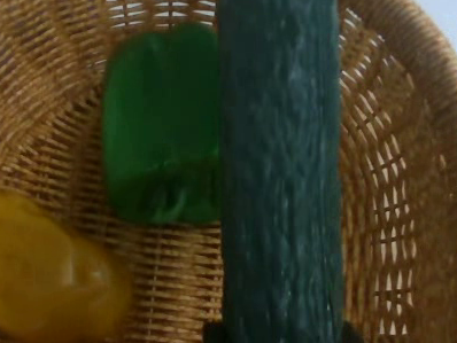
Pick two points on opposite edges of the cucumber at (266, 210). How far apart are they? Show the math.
Real span ≈ 2.6 cm
Edge pixels: (223, 211), (340, 209)
Span in the image = sqrt((340 - 223)^2 + (211 - 209)^2) = 117 px
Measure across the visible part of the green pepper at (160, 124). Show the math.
Real span ≈ 8.3 cm
Edge pixels: (160, 32), (160, 225)
Span in the image = 225 - 32 = 193 px
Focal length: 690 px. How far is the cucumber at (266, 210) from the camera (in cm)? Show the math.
Depth = focal length * real span / span in the image = 690 * 2.6 / 117 = 15.3 cm
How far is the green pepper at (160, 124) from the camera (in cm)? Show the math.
Depth = focal length * real span / span in the image = 690 * 8.3 / 193 = 29.7 cm
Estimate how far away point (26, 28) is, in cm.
33.2
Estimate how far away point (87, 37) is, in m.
0.346
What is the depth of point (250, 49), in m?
0.152
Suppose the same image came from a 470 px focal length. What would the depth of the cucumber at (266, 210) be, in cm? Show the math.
Depth = focal length * real span / span in the image = 470 * 2.6 / 117 = 10.4 cm
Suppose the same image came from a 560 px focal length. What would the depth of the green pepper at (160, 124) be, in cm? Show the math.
Depth = focal length * real span / span in the image = 560 * 8.3 / 193 = 24.1 cm
